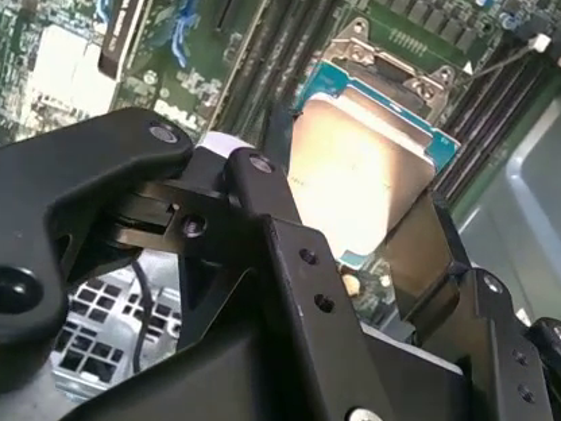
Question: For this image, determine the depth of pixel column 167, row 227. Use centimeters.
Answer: 10.6 centimeters.

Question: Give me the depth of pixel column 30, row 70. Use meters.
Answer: 0.321 meters.

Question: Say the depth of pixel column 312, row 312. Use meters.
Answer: 0.077 meters.

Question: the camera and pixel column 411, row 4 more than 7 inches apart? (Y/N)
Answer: Y.

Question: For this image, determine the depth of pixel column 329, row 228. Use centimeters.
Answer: 15.5 centimeters.

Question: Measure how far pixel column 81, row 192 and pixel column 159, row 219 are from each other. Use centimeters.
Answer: 2.3 centimeters.

